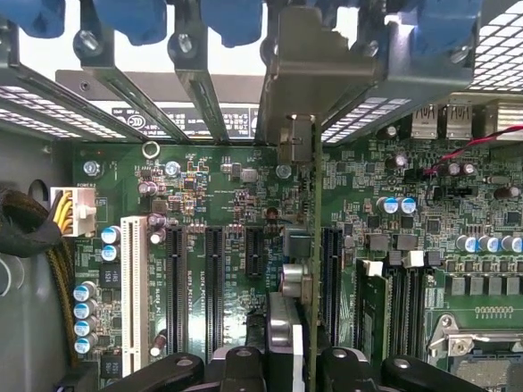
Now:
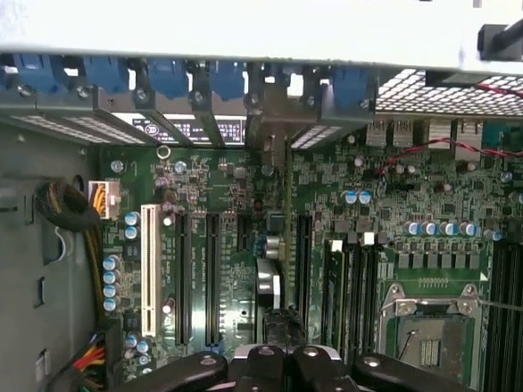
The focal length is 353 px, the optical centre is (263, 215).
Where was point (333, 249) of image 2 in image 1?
[370, 273]
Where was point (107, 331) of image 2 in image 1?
[77, 382]
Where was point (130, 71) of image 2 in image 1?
[69, 0]
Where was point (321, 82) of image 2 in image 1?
[387, 20]
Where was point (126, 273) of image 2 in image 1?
[104, 304]
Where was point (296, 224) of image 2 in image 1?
[321, 240]
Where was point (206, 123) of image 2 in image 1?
[203, 102]
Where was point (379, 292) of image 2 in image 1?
[426, 325]
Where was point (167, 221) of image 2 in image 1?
[155, 238]
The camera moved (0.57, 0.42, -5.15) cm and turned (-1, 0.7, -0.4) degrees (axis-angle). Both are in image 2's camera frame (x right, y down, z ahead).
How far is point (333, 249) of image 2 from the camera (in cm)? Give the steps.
In image 1: (370, 273)
Lens distortion: small
Corrected for the turn = (370, 273) rotated by (1, -0.7, 0.4) degrees = (365, 267)
Disparity in x = 365 − 333 = 32 px
Pixels from centre = 365 − 263 = 102 px
Depth = (focal length × move right − pixels from centre × move ahead) / disparity = (353 × 0.57 − 102 × (-5.15)) / 32 = (201.21 − (-525.3)) / 32 = 726.51 / 32 = 22.7 cm
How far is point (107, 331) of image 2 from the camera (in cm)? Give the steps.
In image 1: (77, 382)
Lens distortion: small
Corrected for the turn = (77, 382) rotated by (1, -0.7, 0.4) degrees = (72, 374)
Disparity in y = 374 − 331 = 43 px
Pixels from centre = 374 − 215 = 159 px
Depth = (focal length × move down − pixels from centre × move ahead) / disparity = (353 × 0.42 − 159 × (-5.15)) / 43 = (148.26 − (-818.85)) / 43 = 967.11 / 43 = 22.5 cm
